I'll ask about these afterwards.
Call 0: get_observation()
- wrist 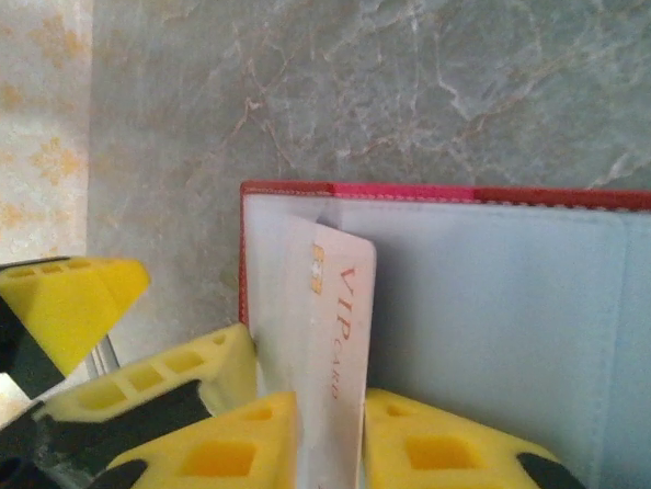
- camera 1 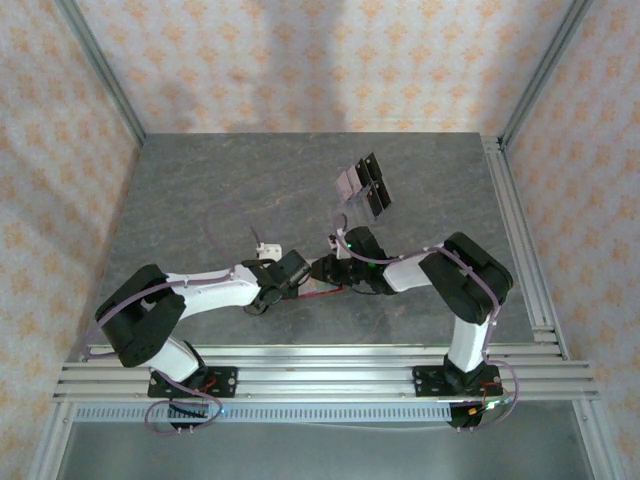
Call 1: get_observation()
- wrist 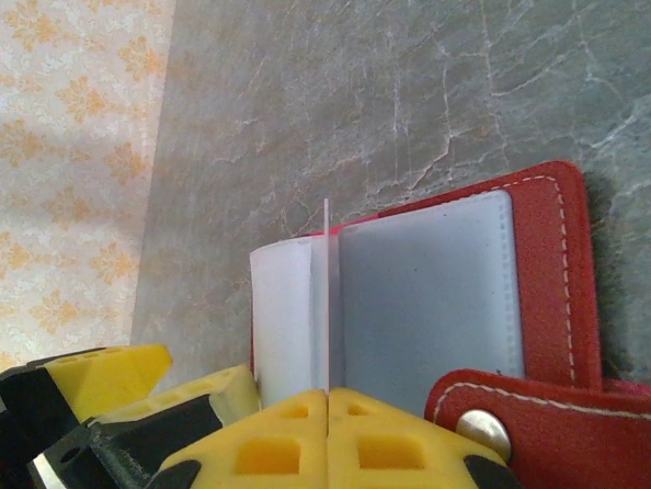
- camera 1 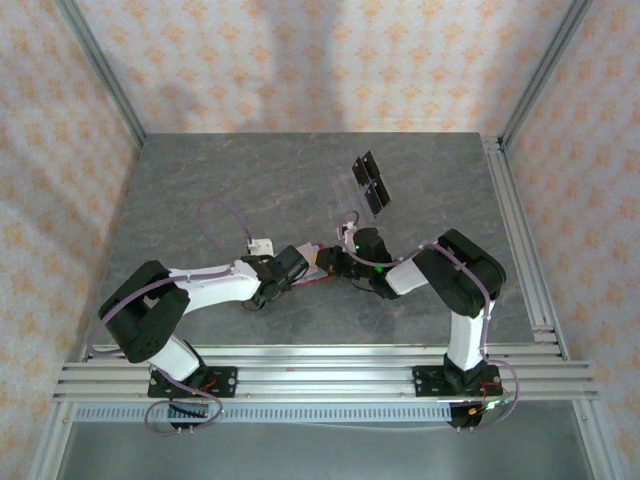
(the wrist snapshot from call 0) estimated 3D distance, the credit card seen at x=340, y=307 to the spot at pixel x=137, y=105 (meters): 0.294
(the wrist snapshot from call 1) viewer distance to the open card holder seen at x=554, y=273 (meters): 0.076
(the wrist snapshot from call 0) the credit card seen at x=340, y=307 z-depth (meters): 0.091
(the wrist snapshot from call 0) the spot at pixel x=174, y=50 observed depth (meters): 0.245
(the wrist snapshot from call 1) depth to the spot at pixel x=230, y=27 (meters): 0.320
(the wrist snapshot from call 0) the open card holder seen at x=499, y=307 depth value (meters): 0.074
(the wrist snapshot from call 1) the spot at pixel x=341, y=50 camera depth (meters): 0.173
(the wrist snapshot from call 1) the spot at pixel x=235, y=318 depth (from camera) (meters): 0.244
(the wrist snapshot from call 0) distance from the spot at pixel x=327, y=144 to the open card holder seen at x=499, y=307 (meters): 0.073
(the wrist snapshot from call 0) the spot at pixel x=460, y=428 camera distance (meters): 0.071
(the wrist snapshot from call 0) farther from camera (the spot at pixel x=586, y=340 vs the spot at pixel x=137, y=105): spot at pixel x=137, y=105
